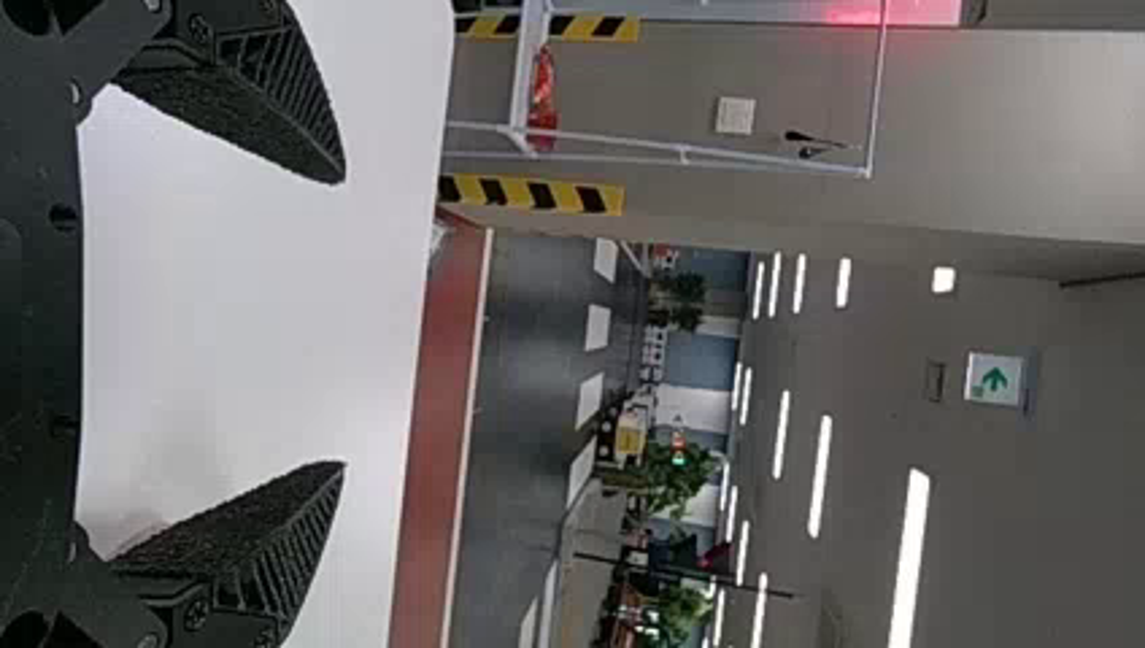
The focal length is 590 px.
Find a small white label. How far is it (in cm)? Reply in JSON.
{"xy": [995, 371], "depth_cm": 273.8}
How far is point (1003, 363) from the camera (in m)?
2.730
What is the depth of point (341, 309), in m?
0.459
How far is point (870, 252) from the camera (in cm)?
244.1
